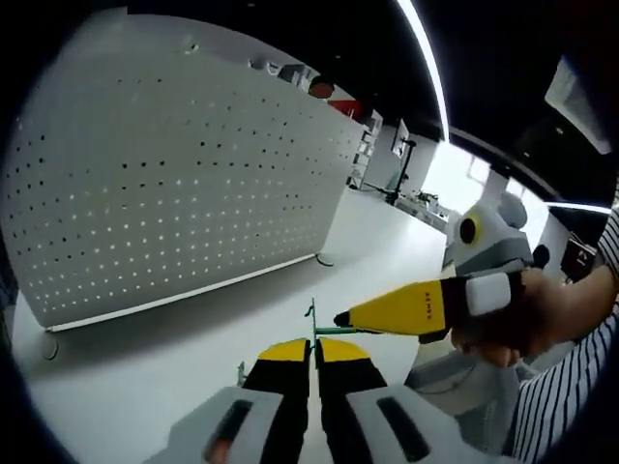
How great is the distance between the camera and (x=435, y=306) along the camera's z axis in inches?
3.61

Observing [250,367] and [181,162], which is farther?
[250,367]

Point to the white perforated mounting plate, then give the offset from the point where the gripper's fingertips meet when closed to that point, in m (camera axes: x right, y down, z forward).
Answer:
(174, 174), offset (-0.169, -0.134, 0.082)

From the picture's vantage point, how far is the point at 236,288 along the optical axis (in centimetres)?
37.4

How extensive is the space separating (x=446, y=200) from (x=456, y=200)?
272 mm

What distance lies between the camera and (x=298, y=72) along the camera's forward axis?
204.8 cm

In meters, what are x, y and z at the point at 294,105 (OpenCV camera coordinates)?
(-0.027, -0.219, 0.279)

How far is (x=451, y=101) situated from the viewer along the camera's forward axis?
7.729ft

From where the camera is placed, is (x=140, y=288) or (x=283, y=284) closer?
(x=140, y=288)

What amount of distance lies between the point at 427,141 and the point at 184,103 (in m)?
5.729

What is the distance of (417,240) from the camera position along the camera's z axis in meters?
1.052

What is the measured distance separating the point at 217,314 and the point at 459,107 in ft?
14.498

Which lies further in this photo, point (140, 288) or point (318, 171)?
point (318, 171)

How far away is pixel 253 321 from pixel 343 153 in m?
0.399

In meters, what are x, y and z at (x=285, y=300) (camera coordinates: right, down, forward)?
(-0.049, 0.116, 0.389)

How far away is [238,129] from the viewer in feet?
0.784

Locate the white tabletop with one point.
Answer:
(145, 367)

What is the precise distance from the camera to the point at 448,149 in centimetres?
401.2

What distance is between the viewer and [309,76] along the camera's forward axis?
225.4cm
